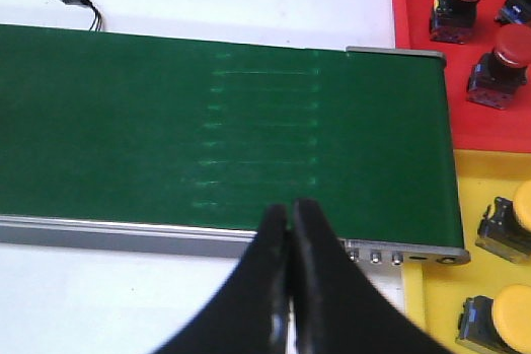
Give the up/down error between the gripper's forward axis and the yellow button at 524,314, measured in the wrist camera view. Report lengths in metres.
0.142 m down.

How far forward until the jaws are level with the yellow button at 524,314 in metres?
0.126 m.

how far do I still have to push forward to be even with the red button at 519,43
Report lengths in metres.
0.281 m.

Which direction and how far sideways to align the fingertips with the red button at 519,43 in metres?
0.179 m to the right.

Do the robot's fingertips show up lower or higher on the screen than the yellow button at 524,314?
Higher.

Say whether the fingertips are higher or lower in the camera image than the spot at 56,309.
Higher.

